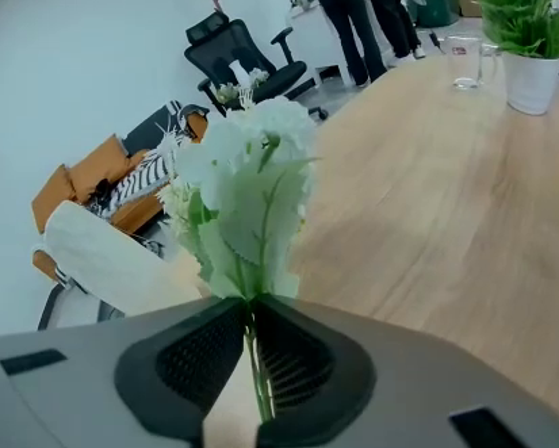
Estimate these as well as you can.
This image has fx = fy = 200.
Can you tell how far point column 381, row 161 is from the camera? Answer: The camera is 290 millimeters from point column 381, row 161.
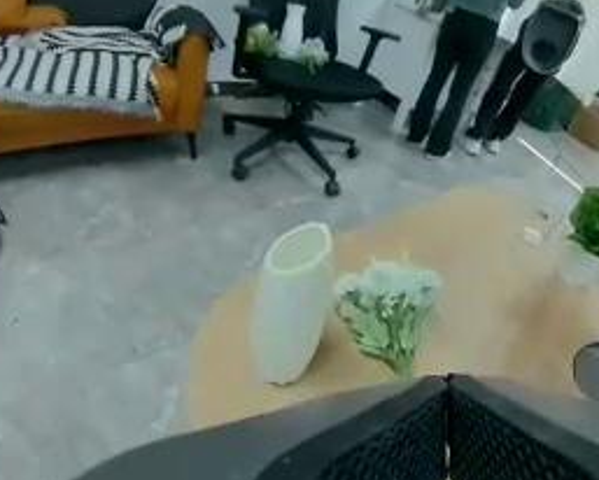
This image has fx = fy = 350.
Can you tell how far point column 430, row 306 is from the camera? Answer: The camera is 437 millimeters from point column 430, row 306.
